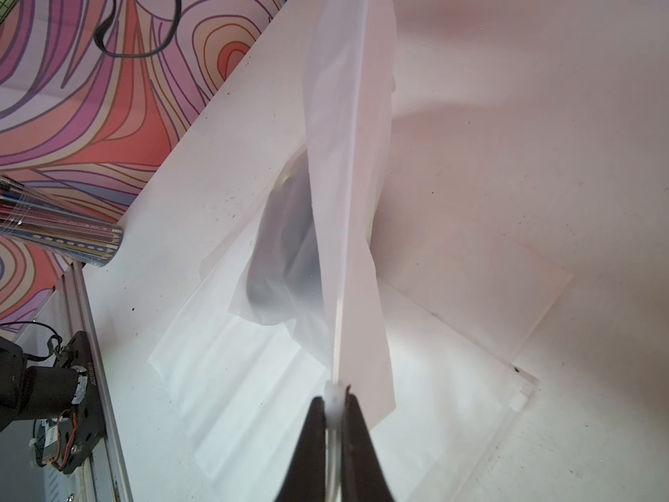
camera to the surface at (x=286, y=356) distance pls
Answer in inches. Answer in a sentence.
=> From the viewpoint of this photo, the surface at (x=286, y=356) is 11.4 inches away.
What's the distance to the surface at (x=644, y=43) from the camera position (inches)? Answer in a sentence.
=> Seen from the camera, the surface at (x=644, y=43) lies at a depth of 9.7 inches.
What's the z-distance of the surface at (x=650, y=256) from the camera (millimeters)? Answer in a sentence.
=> Looking through the camera, the surface at (x=650, y=256) is about 192 millimeters away.
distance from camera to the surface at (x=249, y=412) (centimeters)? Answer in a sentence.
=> In camera coordinates, the surface at (x=249, y=412) has a depth of 28.6 centimeters.
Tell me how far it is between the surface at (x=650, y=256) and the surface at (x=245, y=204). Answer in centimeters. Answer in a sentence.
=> From the surface at (x=650, y=256) to the surface at (x=245, y=204) it is 41.9 centimeters.
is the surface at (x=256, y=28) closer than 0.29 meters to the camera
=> Nope
